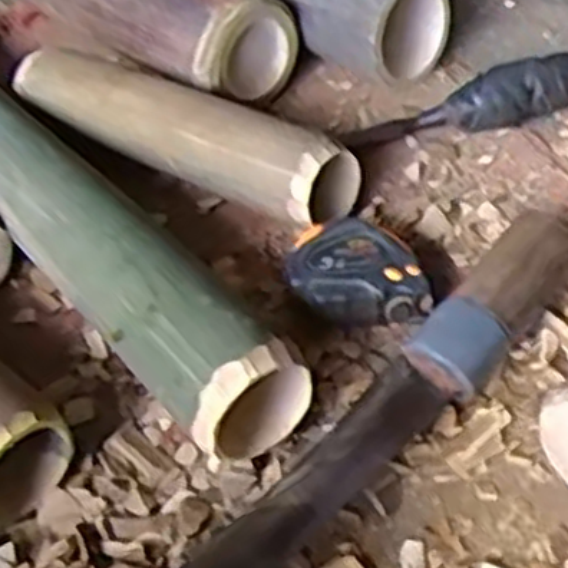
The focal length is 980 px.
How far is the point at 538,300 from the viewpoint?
0.484 metres

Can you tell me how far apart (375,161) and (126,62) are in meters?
0.196

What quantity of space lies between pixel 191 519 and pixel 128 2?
1.154ft

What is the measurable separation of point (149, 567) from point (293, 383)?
0.334 feet

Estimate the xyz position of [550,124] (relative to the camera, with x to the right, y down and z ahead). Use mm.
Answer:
(167, -101, 604)

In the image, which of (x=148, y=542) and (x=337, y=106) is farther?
(x=337, y=106)

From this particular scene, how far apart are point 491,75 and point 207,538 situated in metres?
0.321

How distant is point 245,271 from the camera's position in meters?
0.558

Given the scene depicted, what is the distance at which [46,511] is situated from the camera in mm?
468

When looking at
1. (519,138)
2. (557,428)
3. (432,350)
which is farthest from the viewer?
(519,138)

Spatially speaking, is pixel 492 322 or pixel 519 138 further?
pixel 519 138

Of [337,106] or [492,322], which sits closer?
[492,322]

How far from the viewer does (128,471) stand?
481 millimetres

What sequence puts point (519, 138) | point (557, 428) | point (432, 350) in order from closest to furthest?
point (557, 428)
point (432, 350)
point (519, 138)

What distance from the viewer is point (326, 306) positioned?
505mm

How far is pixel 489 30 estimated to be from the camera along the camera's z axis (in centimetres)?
69.0

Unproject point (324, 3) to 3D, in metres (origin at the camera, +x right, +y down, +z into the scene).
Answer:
(0.026, -0.181, 0.624)

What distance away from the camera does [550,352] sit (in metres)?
0.492

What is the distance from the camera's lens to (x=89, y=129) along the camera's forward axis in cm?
63.8

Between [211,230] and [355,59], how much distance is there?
0.151 m

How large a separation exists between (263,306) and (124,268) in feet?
0.289

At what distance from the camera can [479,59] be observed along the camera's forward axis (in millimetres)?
670

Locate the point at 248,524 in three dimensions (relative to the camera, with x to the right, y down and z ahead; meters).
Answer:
(-0.015, 0.105, 0.439)
